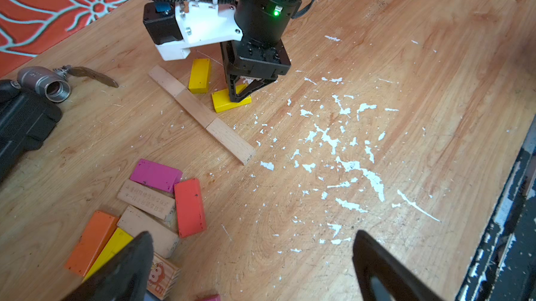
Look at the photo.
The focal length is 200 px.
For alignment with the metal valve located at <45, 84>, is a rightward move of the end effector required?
No.

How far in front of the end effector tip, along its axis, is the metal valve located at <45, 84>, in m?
Roughly 0.246 m.

